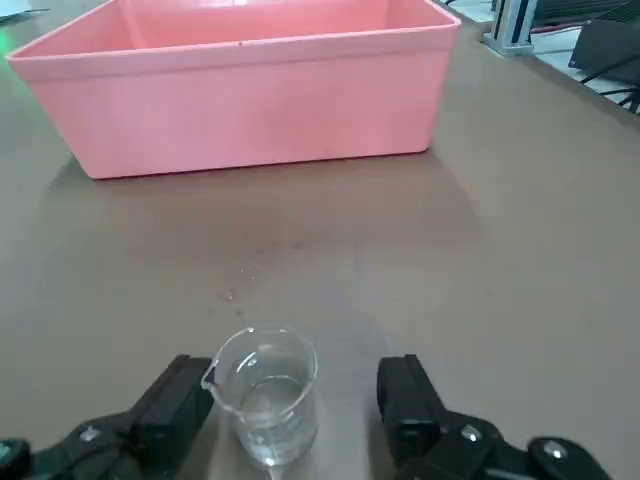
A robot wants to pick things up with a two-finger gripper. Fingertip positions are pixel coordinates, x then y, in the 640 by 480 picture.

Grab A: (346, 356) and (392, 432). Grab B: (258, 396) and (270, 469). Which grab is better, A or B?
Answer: B

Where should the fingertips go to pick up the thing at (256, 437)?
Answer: [[268, 395], [295, 461]]

